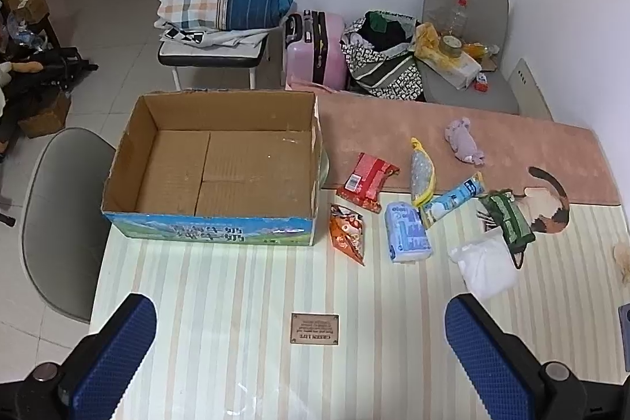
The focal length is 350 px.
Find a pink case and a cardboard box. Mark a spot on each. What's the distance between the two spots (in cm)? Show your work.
Pink case: pixel (316, 59), depth ≈ 126.0 cm
Cardboard box: pixel (47, 121), depth ≈ 158.8 cm
Difference in the image plane ≈ 147.6 cm
Depth difference = 158.8 - 126.0 = 32.8 cm
Distance = sqrt(difference in the image plane^2 + depth difference^2) = sqrt(147.6^2 + 32.8^2) = 151.2 cm
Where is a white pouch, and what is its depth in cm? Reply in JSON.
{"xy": [485, 262], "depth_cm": 53.4}
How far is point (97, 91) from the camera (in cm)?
180.1
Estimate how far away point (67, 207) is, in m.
0.56
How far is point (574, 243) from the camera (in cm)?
61.2
